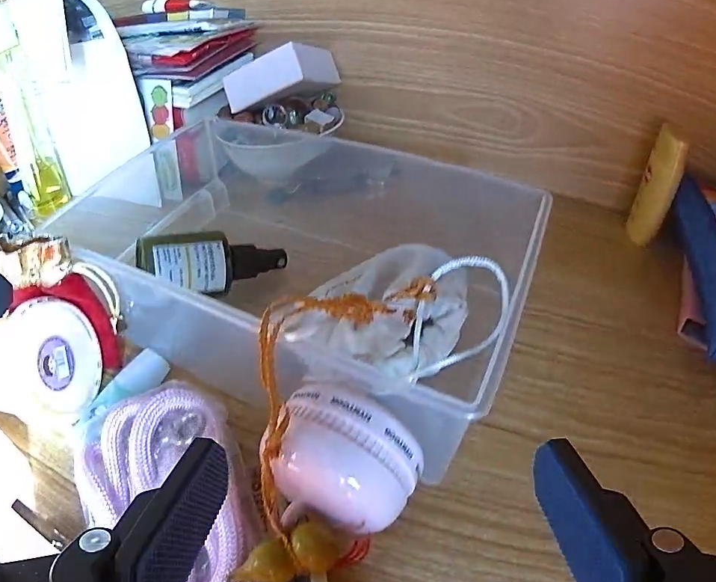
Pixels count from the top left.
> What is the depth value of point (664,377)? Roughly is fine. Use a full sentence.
The distance from the camera to point (664,377) is 237 millimetres.
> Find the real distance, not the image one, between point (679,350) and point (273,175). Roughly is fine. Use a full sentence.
The distance separating point (679,350) and point (273,175) is roughly 322 millimetres.
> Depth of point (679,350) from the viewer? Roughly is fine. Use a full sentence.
Point (679,350) appears at a camera distance of 252 millimetres.
